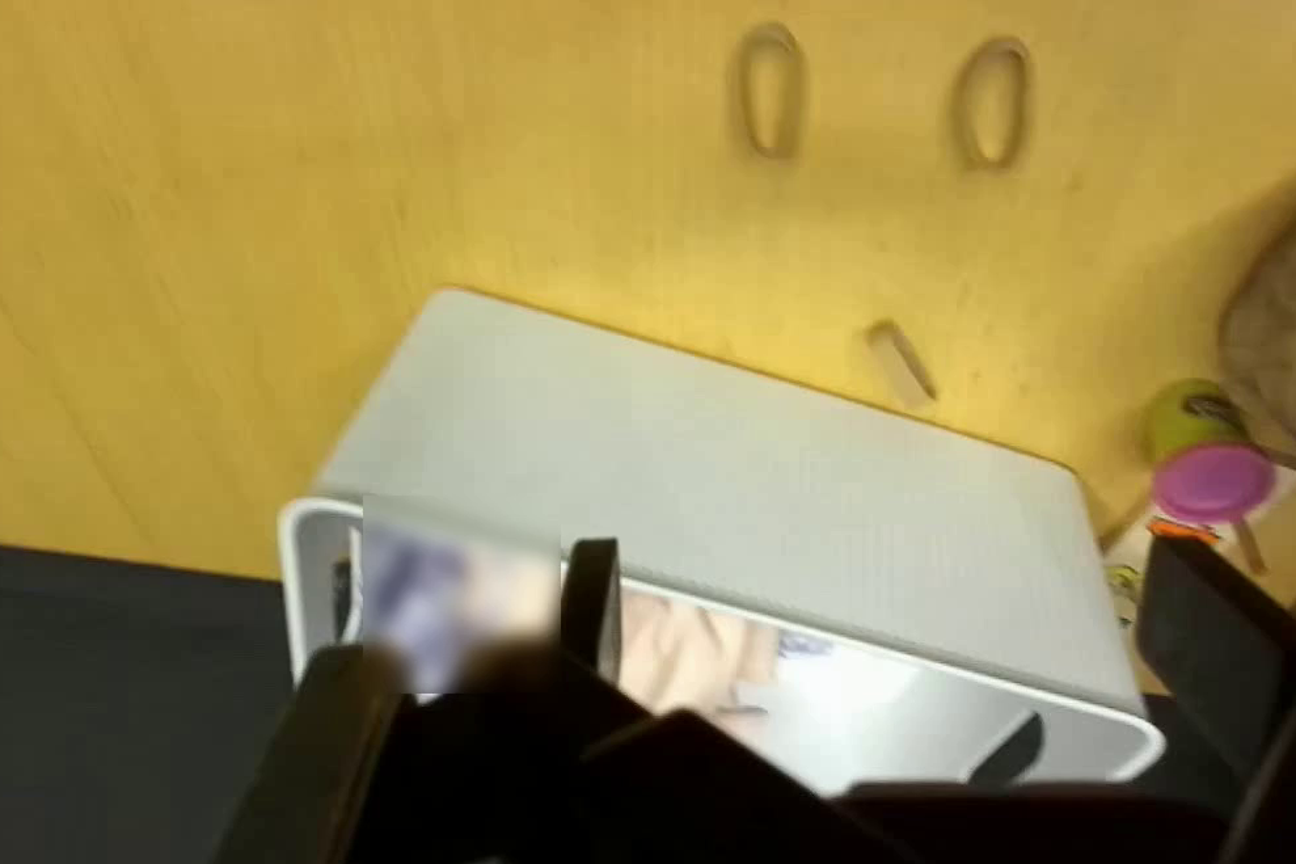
The span of the pink lid at (1214, 483) from edge to edge is 0.054 m.
